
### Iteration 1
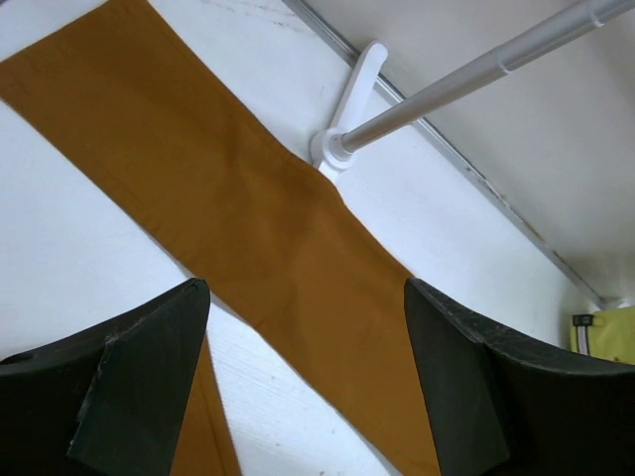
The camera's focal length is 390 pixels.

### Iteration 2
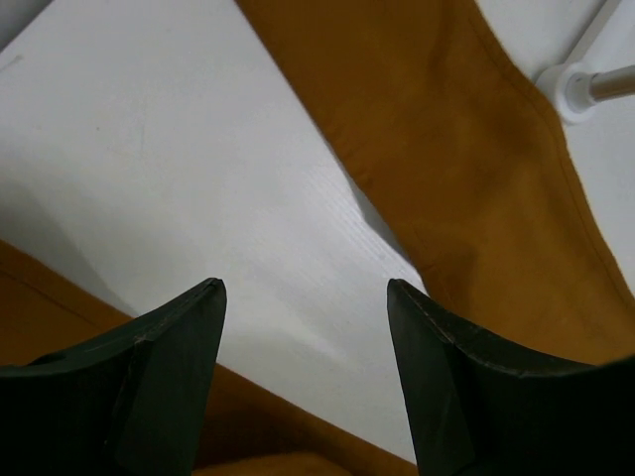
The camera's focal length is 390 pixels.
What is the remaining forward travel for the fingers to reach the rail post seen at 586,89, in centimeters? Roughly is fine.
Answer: 24 cm
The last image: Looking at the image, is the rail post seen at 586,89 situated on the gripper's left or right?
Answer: right
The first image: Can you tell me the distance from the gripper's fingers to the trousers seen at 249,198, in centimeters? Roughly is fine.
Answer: 31 cm
